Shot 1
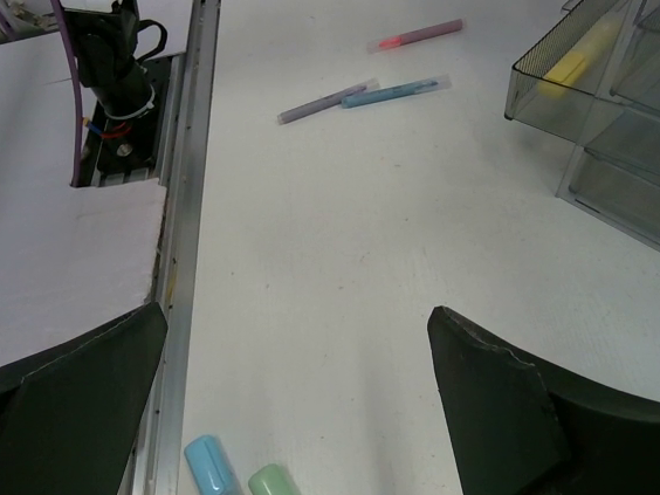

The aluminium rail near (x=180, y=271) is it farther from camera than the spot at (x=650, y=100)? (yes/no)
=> Yes
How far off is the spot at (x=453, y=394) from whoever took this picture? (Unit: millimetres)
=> Along the camera's viewing axis, the spot at (x=453, y=394) is 126 millimetres out.
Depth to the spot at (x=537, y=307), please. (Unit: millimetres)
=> The spot at (x=537, y=307) has a depth from the camera of 356 millimetres.
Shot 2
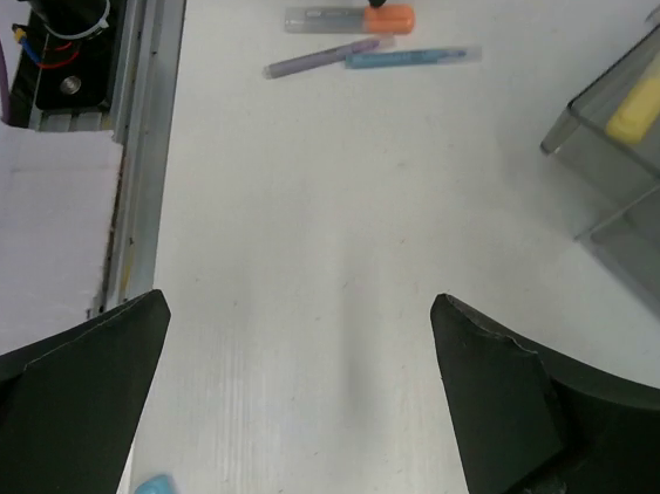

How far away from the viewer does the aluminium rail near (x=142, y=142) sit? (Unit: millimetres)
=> The photo places the aluminium rail near (x=142, y=142) at a depth of 414 millimetres.
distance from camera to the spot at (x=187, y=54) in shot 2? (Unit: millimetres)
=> Measured from the camera, the spot at (x=187, y=54) in shot 2 is 432 millimetres away.
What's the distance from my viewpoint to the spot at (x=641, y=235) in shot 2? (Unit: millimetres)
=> The photo places the spot at (x=641, y=235) in shot 2 at a depth of 300 millimetres.
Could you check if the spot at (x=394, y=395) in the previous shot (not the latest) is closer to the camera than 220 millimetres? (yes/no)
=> No
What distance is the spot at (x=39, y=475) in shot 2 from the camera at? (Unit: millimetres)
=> Measured from the camera, the spot at (x=39, y=475) in shot 2 is 81 millimetres away.
